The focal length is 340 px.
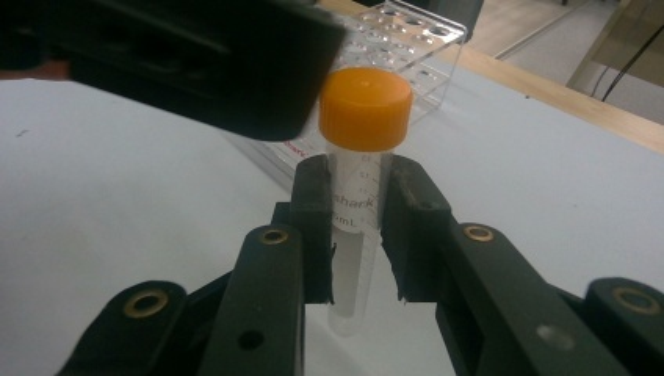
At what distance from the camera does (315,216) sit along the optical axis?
77 millimetres

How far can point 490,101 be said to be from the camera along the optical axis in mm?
330

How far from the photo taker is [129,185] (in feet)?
0.75

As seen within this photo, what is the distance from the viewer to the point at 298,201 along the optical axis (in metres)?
0.08

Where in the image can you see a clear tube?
[356,227]

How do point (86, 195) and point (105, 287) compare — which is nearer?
point (105, 287)

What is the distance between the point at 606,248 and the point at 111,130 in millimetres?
365

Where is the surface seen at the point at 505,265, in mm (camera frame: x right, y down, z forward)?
(33, 14, 64)

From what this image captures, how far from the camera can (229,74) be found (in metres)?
0.05

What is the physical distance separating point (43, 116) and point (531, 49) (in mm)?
2427

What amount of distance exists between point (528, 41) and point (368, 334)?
8.259ft

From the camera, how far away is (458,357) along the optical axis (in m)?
0.07

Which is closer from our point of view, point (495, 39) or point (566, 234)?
point (566, 234)

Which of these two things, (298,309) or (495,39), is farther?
(495,39)

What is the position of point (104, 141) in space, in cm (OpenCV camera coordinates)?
(-17.1, -3.6, 25.5)

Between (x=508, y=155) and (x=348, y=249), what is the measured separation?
0.762ft

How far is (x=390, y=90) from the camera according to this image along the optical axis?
70 mm

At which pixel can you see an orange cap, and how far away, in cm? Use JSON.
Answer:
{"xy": [364, 107], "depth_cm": 6.7}

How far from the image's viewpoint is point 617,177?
10.54 inches
